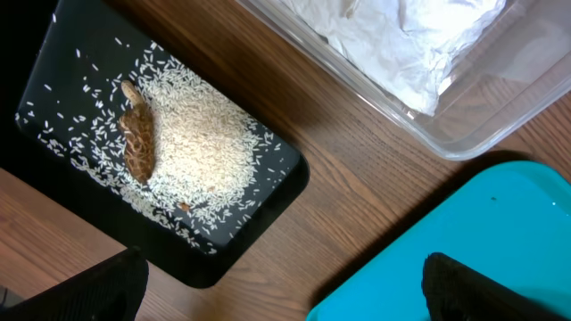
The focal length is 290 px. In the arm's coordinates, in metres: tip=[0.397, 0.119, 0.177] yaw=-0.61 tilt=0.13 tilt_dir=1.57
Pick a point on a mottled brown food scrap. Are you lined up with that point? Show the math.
Mottled brown food scrap: pixel (136, 120)
Spot straight below the gripper: (301, 131)
Error right in the picture ≈ -0.143 m
Error up in the picture ≈ 0.010 m
Picture right, in the arm's axes = (cos(yaw), sin(yaw)) = (cos(-0.61), sin(-0.61)) = (0.820, -0.573)
Picture up, in the arm's axes = (-sin(yaw), cos(yaw)) = (0.573, 0.820)
Move = error right × picture right + error up × picture up = -0.143 × (0.820, -0.573) + 0.010 × (0.573, 0.820) = (-0.112, 0.090) m
Goal = tip + move = (0.397, 0.119) + (-0.112, 0.090) = (0.285, 0.209) m
Distance to move = √((-0.112)² + 0.090²) = 0.144 m
Lined up (within 0.02 m)? 0.144 ≥ 0.02, so no
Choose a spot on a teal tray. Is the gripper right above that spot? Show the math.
Teal tray: pixel (498, 226)
Spot straight below the gripper: (301, 131)
Error right in the picture ≈ 0.194 m
Error up in the picture ≈ -0.089 m
Picture right, in the arm's axes = (cos(yaw), sin(yaw)) = (cos(-0.61), sin(-0.61)) = (0.820, -0.573)
Picture up, in the arm's axes = (-sin(yaw), cos(yaw)) = (0.573, 0.820)
Move = error right × picture right + error up × picture up = 0.194 × (0.820, -0.573) + (-0.089) × (0.573, 0.820) = (0.108, -0.184) m
Goal = tip + move = (0.397, 0.119) + (0.108, -0.184) = (0.505, -0.065) m
Distance to move = √(0.108² + (-0.184)²) = 0.213 m
Lined up (within 0.02 m)? 0.213 ≥ 0.02, so no
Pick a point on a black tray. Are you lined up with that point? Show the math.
Black tray: pixel (86, 28)
Spot straight below the gripper: (301, 131)
Error right in the picture ≈ -0.186 m
Error up in the picture ≈ 0.086 m
Picture right, in the arm's axes = (cos(yaw), sin(yaw)) = (cos(-0.61), sin(-0.61)) = (0.820, -0.573)
Picture up, in the arm's axes = (-sin(yaw), cos(yaw)) = (0.573, 0.820)
Move = error right × picture right + error up × picture up = -0.186 × (0.820, -0.573) + 0.086 × (0.573, 0.820) = (-0.103, 0.177) m
Goal = tip + move = (0.397, 0.119) + (-0.103, 0.177) = (0.294, 0.296) m
Distance to move = √((-0.103)² + 0.177²) = 0.205 m
Lined up (within 0.02 m)? 0.205 ≥ 0.02, so no
